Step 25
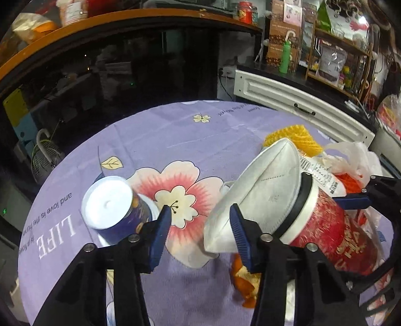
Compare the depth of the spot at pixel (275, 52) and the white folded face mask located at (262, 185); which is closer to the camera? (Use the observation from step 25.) the white folded face mask located at (262, 185)
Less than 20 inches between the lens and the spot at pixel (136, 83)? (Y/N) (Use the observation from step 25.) N
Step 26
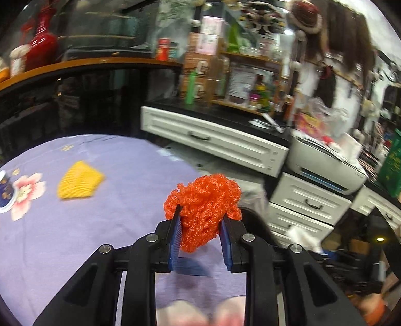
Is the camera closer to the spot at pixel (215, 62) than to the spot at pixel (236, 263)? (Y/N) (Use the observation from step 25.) N
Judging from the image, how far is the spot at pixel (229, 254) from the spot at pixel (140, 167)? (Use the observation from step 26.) 12 inches
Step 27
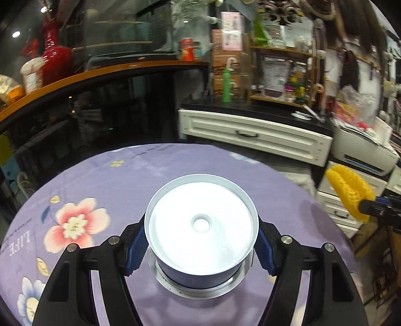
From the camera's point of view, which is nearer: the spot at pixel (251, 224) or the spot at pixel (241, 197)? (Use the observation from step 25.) the spot at pixel (251, 224)
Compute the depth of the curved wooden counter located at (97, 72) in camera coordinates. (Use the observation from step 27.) 16 inches
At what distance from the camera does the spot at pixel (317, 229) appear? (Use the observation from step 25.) 4 inches
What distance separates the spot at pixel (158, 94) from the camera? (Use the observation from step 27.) 51 inches
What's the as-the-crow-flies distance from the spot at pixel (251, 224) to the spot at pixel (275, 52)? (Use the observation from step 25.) 40 inches
